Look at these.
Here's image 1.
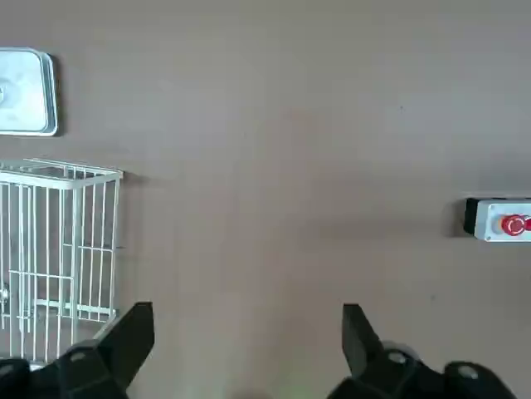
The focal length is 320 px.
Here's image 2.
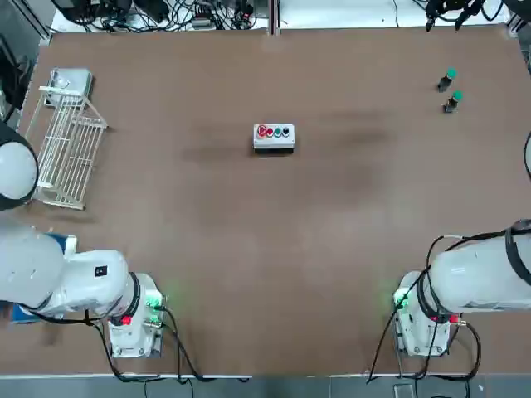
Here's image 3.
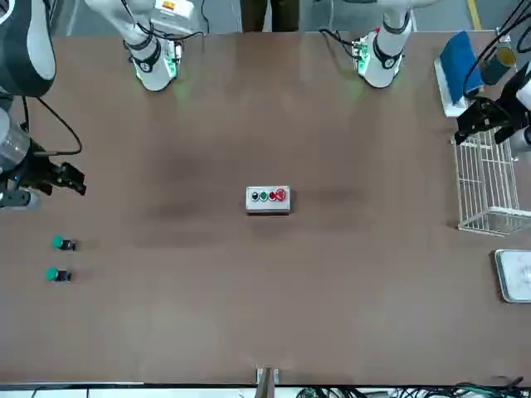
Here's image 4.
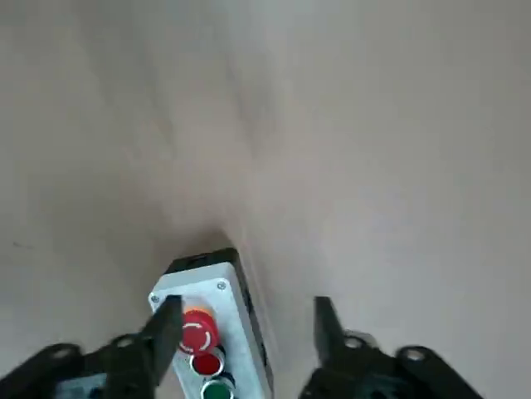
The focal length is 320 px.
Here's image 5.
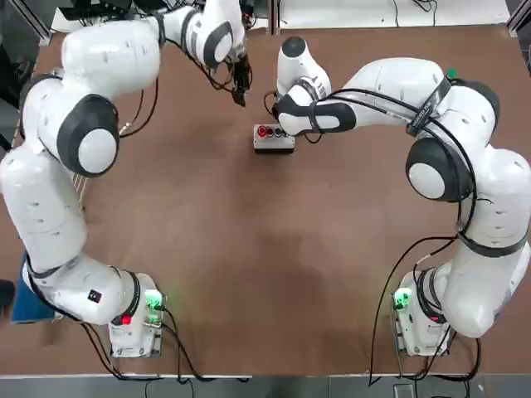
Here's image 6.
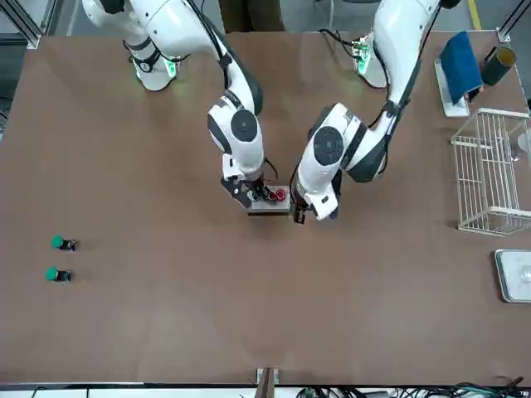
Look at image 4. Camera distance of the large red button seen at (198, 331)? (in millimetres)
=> 253 mm.
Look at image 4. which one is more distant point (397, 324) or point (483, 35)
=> Point (397, 324).
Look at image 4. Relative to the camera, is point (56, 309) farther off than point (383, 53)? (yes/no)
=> Yes.
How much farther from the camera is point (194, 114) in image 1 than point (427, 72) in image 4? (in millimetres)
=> 324 mm.
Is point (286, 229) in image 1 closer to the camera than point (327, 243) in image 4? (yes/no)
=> No.
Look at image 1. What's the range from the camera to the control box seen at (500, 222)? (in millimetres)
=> 568 mm.
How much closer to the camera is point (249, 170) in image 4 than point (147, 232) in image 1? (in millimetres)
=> 340 mm.
